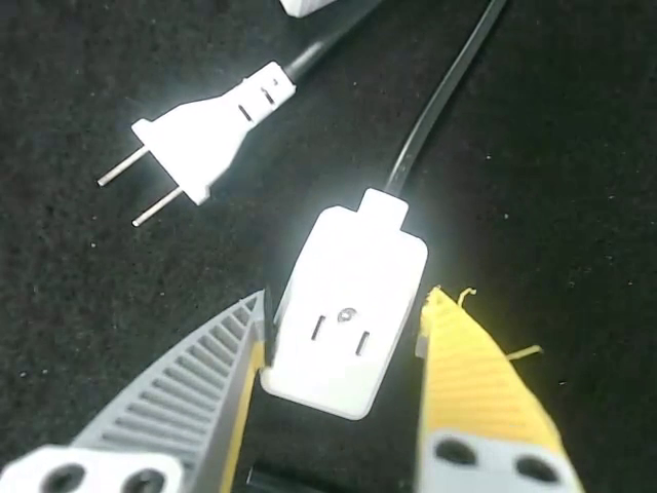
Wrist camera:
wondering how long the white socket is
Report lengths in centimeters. About 5.9 cm, I think.
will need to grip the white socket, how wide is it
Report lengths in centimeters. Maybe 3.3 cm.
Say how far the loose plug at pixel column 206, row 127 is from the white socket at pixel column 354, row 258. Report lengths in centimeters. I get 5.0 cm.
